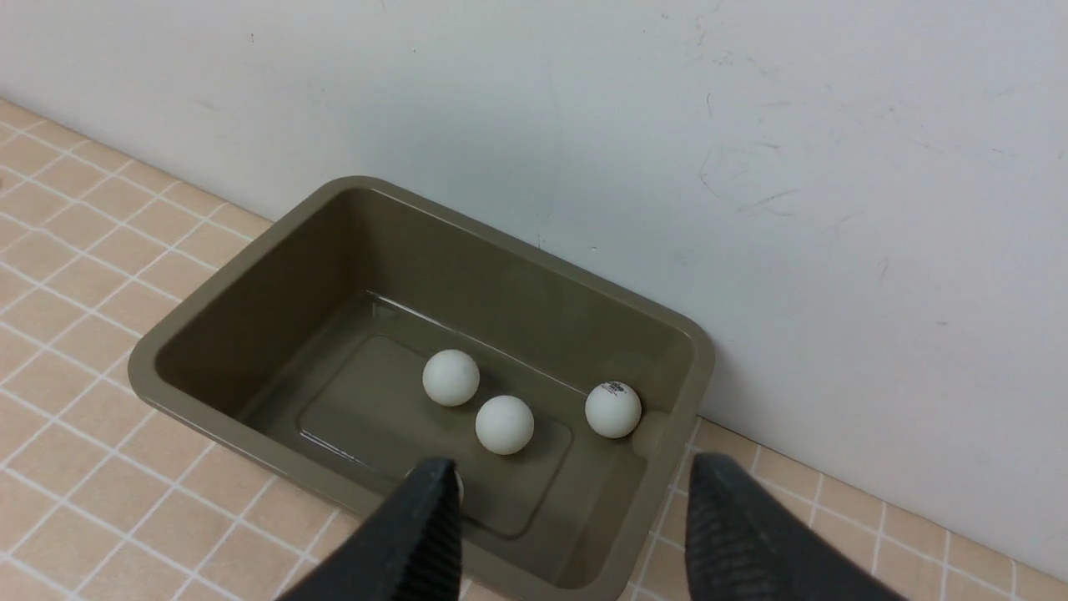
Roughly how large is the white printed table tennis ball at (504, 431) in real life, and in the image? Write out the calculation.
True span ≈ 3.9 cm
Opposite edges: (504, 396), (504, 454)
Span in pixels = 454 − 396 = 58 px
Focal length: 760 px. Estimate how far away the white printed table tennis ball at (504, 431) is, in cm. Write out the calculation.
Depth = focal length × true span ÷ span in pixels = 760 × 3.9 ÷ 58 = 51.1 cm
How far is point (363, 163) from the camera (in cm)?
56.0
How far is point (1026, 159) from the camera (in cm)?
37.1
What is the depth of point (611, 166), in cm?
47.1
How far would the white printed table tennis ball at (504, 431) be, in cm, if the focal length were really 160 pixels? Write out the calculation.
Depth = focal length × true span ÷ span in pixels = 160 × 3.9 ÷ 58 = 10.8 cm
